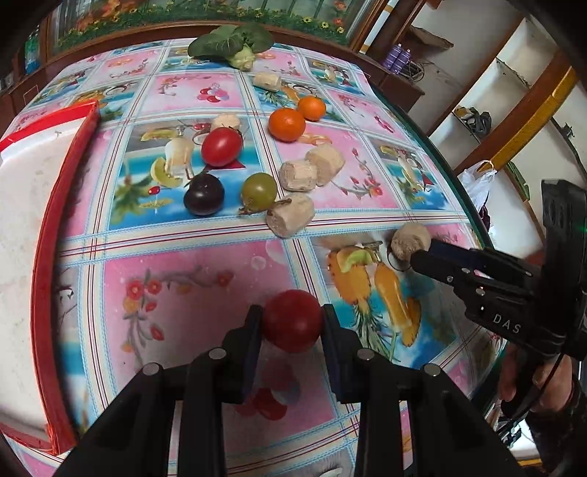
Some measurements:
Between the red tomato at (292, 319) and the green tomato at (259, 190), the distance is 8 centimeters.
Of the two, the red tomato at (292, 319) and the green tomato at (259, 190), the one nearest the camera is the red tomato.
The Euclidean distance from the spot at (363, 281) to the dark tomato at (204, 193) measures 13 centimeters.
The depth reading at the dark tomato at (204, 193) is 13 centimeters.
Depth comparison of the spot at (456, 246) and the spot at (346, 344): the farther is the spot at (456, 246).
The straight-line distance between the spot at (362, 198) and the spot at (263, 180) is 11 centimeters.
